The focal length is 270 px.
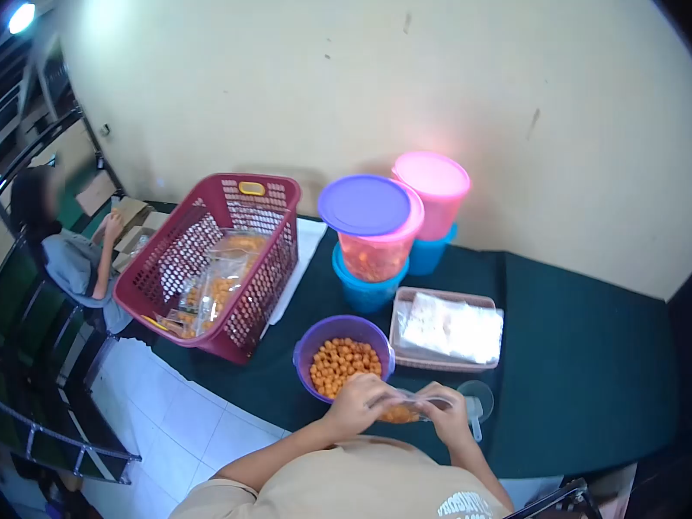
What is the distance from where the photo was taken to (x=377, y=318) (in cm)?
80.1

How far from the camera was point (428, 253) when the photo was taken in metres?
0.78

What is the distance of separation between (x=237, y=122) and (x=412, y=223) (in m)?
0.86

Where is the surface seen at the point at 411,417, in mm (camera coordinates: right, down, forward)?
(131, 313, 449)

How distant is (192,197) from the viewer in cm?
81.4

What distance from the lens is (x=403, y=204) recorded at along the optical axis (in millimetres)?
575

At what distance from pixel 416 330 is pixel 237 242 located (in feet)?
2.12

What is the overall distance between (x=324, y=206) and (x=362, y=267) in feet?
0.56

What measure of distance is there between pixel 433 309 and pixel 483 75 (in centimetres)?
70.5

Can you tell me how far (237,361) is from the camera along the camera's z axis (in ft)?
2.16

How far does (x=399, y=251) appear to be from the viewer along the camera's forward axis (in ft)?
2.08

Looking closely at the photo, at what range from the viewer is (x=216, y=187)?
0.85 meters

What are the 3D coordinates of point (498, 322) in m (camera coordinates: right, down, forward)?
(0.448, 0.183, 0.670)

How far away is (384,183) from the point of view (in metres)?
0.61

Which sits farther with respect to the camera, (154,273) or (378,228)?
(154,273)

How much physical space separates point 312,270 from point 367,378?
60.7 cm

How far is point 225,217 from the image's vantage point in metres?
0.93

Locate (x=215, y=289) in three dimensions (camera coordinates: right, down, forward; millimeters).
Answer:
(-371, 85, 686)

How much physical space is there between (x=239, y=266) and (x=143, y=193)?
4.464 ft
